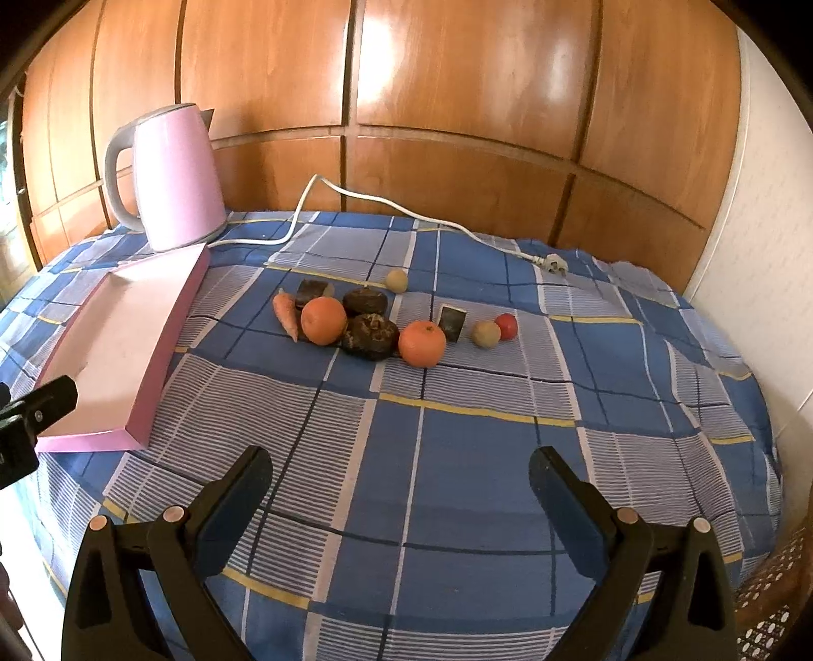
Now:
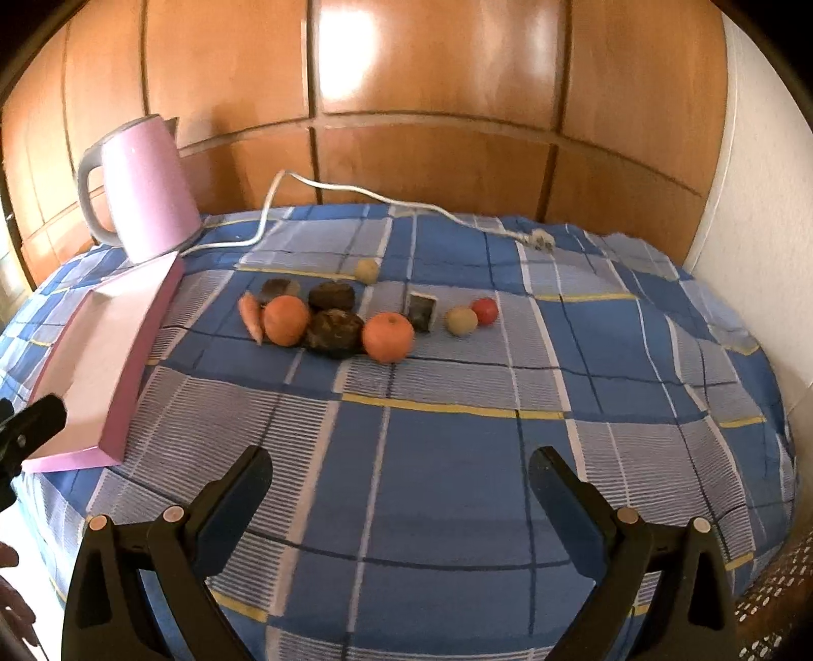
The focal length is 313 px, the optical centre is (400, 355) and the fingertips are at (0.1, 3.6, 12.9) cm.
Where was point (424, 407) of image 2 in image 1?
[454, 409]
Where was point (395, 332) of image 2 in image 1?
[430, 339]
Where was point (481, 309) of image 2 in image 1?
[503, 324]
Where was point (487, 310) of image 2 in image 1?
[508, 326]
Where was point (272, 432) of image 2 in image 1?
[311, 425]
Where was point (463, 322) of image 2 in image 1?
[488, 335]
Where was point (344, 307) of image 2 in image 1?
[378, 313]
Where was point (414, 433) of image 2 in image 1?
[446, 432]
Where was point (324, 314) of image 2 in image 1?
[363, 318]
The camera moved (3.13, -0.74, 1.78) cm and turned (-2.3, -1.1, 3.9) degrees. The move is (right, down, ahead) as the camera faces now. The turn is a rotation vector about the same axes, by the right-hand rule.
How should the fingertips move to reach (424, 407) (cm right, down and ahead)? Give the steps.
Match in image 1: (454, 409)
Lens distortion: small
Corrected for the turn = (454, 409) rotated by (2.3, 1.1, -3.9) degrees = (463, 392)
Shift in x = 463 - 424 = 39 px
Pixels from centre = 463 - 400 = 63 px
Depth = (focal length · move right - pixels from centre · move ahead) / shift = (313 · 3.13 - 63 · 1.78) / 39 = (979.69 - 112.14) / 39 = 867.55 / 39 = 22.2 cm
Right of the camera = (x - centre x) · depth / focal length = (424 - 400) · 22.2 / 313 = 1.7 cm
Down from the camera = (y - centre y) · depth / focal length = (407 - 355) · 22.2 / 313 = 3.7 cm
From the fingertips = (right, down, depth) - fingertips = (1.7, 3.7, 22.2) - (0.1, 3.6, 12.9) = (1.6, 0.1, 9.3) cm
Between the fingers? no
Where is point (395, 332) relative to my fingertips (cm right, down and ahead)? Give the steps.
Match in image 1: (430, 339)
Lens distortion: small
Corrected for the turn = (430, 339) rotated by (2.3, 1.1, -3.9) degrees = (435, 324)
Shift in x = 435 - 395 = 40 px
Pixels from centre = 435 - 400 = 35 px
Depth = (focal length · move right - pixels from centre · move ahead) / shift = (313 · 3.13 - 35 · 1.78) / 40 = (979.69 - 62.3) / 40 = 917.39 / 40 = 22.9 cm
Right of the camera = (x - centre x) · depth / focal length = (395 - 400) · 22.9 / 313 = -0.4 cm
Down from the camera = (y - centre y) · depth / focal length = (332 - 355) · 22.9 / 313 = -1.7 cm
From the fingertips = (right, down, depth) - fingertips = (-0.4, -1.7, 22.9) - (0.1, 3.6, 12.9) = (-0.5, -5.3, 10.0) cm
Between the fingers? no
